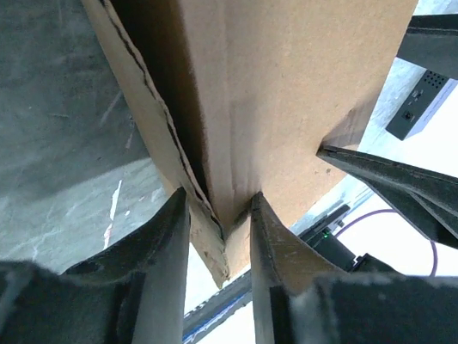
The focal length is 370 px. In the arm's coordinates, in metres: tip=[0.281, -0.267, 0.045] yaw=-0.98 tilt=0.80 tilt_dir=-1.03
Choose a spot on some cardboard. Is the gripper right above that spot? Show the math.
Cardboard: at (289, 52)
Spot straight below the gripper: (169, 152)
Gap right in the image ≈ 0.015 m
Gap up in the image ≈ 0.071 m
Image right, in the arm's axes = (cos(yaw), sin(yaw)) = (cos(-0.98), sin(-0.98)) = (0.557, -0.830)
Image up, in the arm's axes = (-sin(yaw), cos(yaw)) = (0.830, 0.557)
Move = gap right * image right + gap up * image up = 0.015 * (0.557, -0.830) + 0.071 * (0.830, 0.557) = (0.067, 0.027) m
Goal = tip + move = (0.281, -0.267) + (0.067, 0.027) = (0.348, -0.240) m
Distance to move = sqrt(0.067^2 + 0.027^2) = 0.072 m
Lined up (within 0.02 m)? 0.072 >= 0.02, so no
